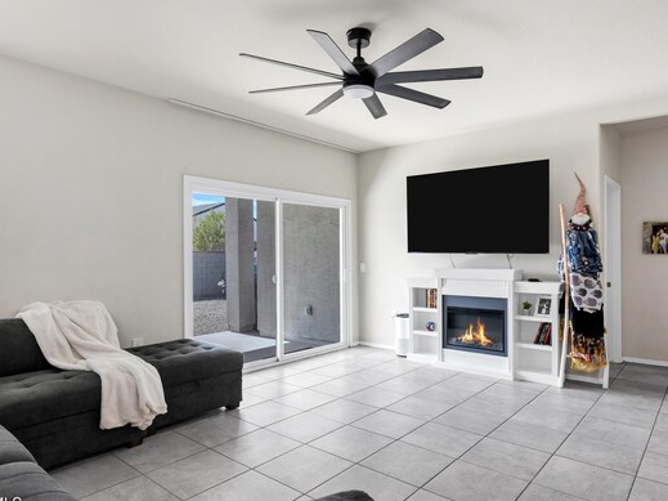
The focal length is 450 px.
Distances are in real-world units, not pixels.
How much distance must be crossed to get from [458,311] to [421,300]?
581mm

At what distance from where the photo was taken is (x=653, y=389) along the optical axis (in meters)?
4.25

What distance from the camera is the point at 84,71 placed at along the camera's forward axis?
3.65m

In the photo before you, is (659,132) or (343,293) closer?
(659,132)

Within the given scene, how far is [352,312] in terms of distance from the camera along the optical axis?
21.0 ft

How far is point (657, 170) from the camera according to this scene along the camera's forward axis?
5072 millimetres

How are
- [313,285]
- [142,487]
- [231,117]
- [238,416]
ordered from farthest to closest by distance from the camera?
[313,285] → [231,117] → [238,416] → [142,487]

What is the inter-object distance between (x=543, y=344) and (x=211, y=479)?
11.4 feet

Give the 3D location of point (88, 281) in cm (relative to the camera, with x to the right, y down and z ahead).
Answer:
(-202, 25, 376)

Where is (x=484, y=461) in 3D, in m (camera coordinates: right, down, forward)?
(0.96, 1.34, 2.85)

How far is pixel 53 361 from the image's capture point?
3160 millimetres

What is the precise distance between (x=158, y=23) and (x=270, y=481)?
287 cm

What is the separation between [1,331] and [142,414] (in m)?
1.10

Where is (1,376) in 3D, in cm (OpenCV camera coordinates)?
(-218, 83, 301)

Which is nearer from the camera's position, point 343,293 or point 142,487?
point 142,487

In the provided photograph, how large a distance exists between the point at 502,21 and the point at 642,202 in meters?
3.55

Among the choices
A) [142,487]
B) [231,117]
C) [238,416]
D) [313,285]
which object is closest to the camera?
[142,487]

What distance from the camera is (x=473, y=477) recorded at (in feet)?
8.73

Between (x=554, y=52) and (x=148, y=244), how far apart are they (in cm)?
368

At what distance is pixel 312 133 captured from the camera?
215 inches

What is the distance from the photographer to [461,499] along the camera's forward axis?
2431mm

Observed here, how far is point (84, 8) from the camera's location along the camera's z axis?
2.71 meters

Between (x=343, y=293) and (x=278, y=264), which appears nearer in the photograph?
(x=278, y=264)
